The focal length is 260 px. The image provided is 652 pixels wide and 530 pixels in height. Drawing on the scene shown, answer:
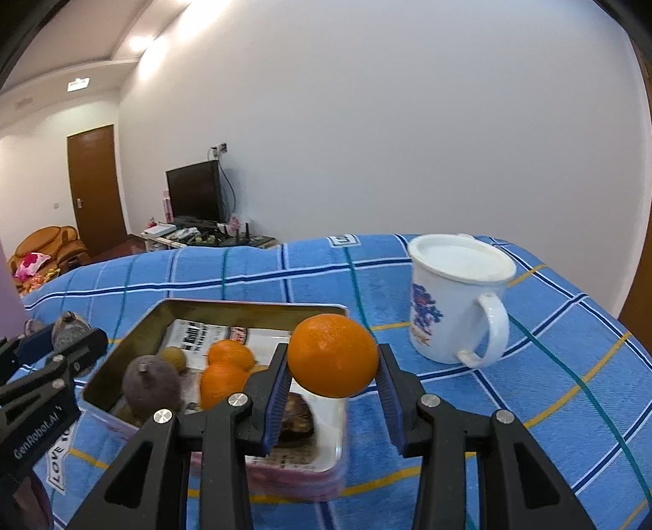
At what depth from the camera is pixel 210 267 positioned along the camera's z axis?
0.993ft

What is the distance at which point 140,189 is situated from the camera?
2.678 metres

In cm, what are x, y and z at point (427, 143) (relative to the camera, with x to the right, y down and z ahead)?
(42.8, -53.1, 96.2)

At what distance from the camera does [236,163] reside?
62.53 inches

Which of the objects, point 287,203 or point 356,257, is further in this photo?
point 287,203

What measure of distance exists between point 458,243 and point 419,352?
0.114 metres

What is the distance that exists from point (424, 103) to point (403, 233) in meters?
0.618

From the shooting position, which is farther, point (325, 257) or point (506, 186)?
point (506, 186)

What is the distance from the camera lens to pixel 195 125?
169.6 centimetres

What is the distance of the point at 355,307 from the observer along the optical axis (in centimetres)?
28.5

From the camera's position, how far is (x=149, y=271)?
0.970 feet

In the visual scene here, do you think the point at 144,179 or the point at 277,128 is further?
the point at 144,179

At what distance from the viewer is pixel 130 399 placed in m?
0.130

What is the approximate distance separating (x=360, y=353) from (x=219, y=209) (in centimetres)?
176.3

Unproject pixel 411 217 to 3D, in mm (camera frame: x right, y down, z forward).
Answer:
(389, -220, 1130)

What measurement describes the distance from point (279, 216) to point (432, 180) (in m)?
0.909

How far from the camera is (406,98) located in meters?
0.923
